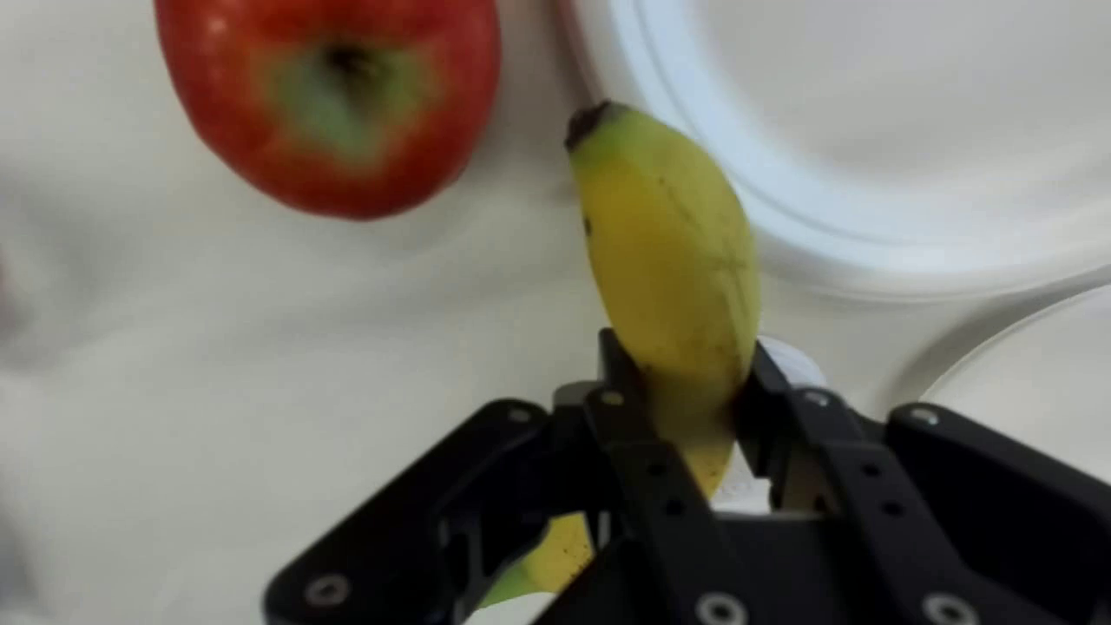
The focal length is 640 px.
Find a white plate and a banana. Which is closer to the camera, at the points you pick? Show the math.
White plate: pixel (900, 120), depth ≈ 17.9 cm
Banana: pixel (665, 224), depth ≈ 12.5 cm
Depths: 12.5 < 17.9
Closer to the camera: banana
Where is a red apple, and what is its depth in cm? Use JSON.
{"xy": [333, 88], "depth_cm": 11.9}
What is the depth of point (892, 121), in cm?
17.9
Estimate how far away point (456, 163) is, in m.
0.14
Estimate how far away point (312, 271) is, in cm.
21.5
